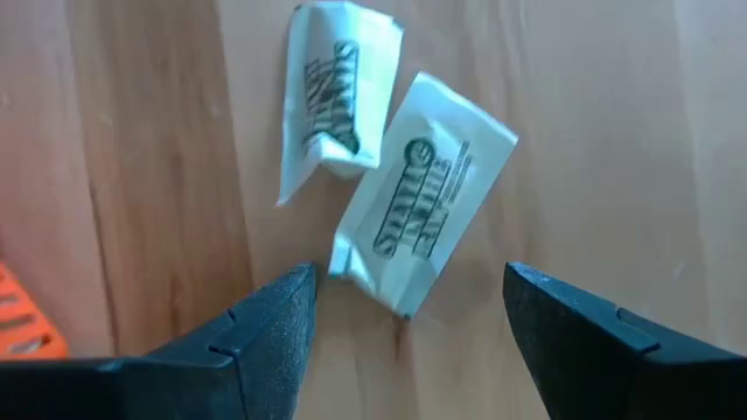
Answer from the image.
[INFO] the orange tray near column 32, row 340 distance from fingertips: 0.11 meters
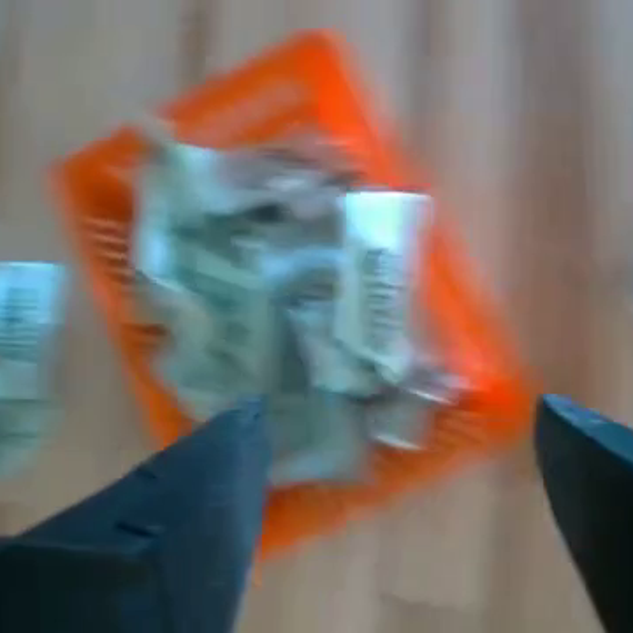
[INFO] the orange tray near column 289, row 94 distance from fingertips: 0.19 meters
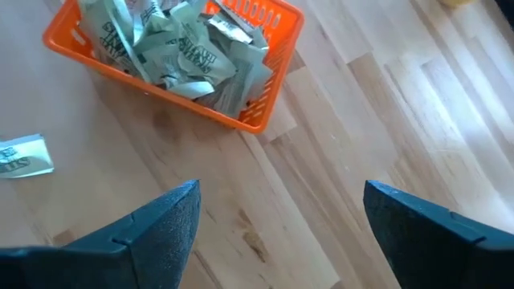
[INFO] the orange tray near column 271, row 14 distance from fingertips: 0.17 meters
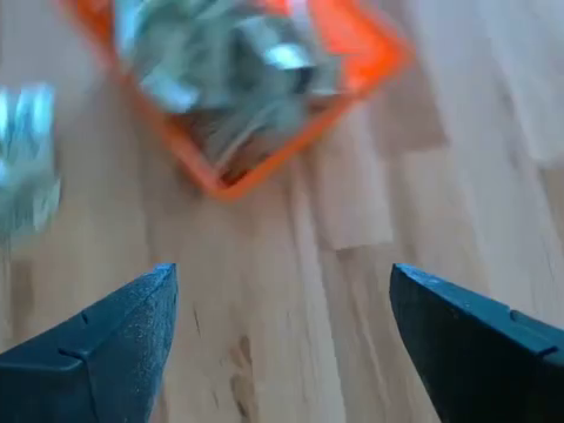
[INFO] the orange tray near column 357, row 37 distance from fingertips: 0.13 meters
